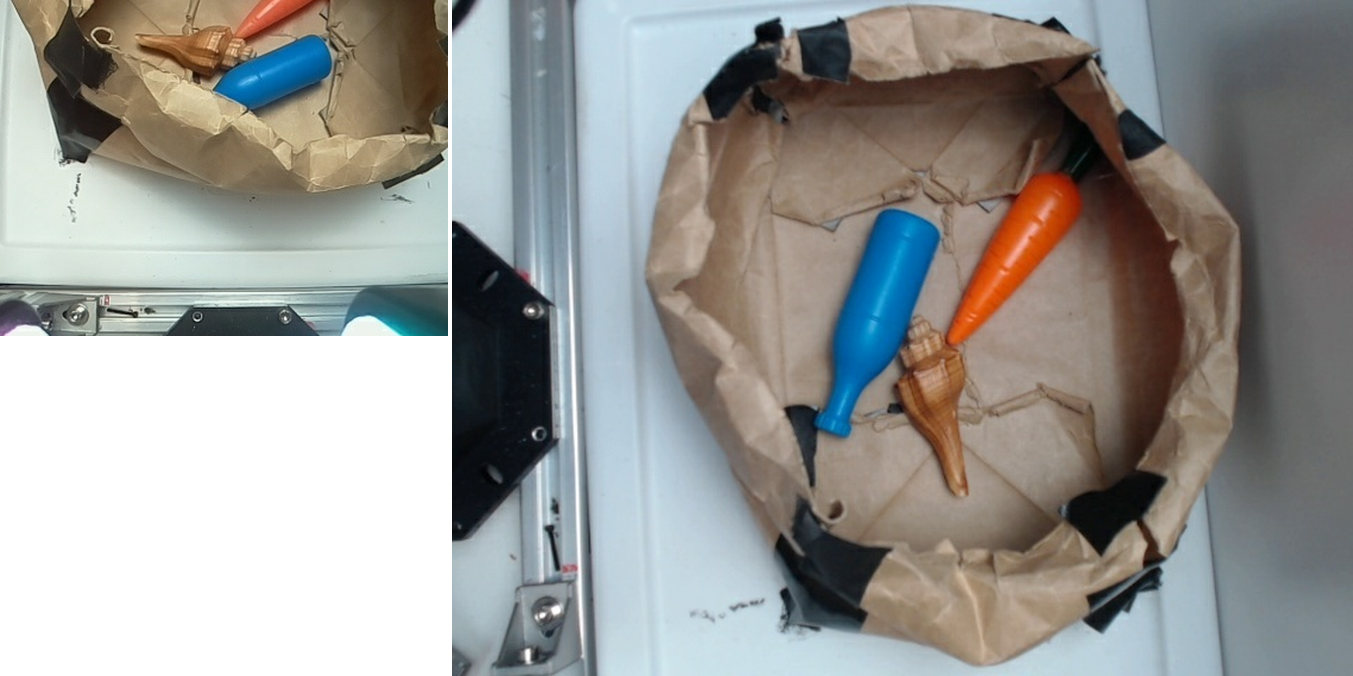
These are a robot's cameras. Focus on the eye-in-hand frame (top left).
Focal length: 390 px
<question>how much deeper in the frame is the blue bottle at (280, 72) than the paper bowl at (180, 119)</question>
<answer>9 centimetres</answer>
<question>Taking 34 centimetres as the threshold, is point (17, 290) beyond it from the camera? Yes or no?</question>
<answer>No</answer>
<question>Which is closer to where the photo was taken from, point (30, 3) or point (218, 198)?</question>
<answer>Point (30, 3)</answer>
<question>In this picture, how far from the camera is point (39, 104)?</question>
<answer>29 centimetres</answer>
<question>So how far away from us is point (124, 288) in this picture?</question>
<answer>28 centimetres</answer>
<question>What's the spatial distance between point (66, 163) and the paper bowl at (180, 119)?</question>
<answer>14 centimetres</answer>
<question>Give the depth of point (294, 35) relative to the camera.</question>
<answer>31 centimetres</answer>
